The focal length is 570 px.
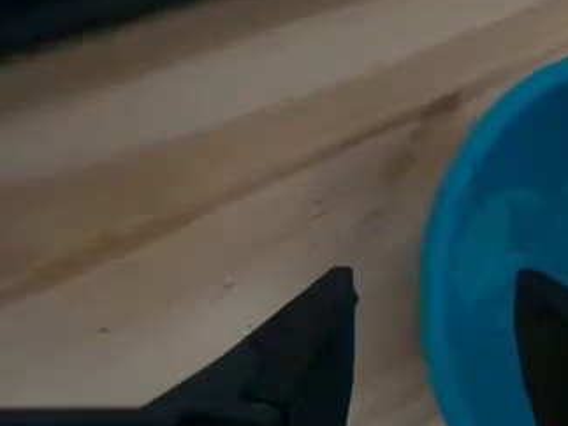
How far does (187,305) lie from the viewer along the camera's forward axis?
212mm

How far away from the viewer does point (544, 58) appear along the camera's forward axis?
0.789 feet

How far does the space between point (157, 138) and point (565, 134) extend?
147 mm

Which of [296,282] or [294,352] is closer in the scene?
[294,352]

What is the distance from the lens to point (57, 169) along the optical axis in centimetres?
20.3

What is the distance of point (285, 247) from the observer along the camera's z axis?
0.717 feet

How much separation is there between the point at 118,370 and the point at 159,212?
0.055 meters

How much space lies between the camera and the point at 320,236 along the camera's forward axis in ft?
0.726

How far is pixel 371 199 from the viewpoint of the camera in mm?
225

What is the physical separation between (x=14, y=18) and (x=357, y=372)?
16.9cm

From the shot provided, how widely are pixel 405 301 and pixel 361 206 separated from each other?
0.043 m

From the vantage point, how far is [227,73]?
0.700ft

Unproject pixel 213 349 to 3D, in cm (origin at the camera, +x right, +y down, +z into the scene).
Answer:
(-2.4, 4.9, 21.4)

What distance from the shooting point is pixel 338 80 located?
0.222 meters

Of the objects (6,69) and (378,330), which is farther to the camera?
(378,330)

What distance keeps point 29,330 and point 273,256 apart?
0.267 feet

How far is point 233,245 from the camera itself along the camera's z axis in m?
0.215

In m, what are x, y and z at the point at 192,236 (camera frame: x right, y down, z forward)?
(-0.031, 0.008, 0.212)

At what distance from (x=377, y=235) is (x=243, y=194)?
2.15 inches

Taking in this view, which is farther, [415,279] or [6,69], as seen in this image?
[415,279]

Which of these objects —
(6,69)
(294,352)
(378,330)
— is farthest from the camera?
(378,330)

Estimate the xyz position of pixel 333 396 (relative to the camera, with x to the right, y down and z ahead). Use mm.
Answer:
(7, 26, 81)

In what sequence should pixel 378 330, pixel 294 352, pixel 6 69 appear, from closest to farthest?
pixel 294 352, pixel 6 69, pixel 378 330
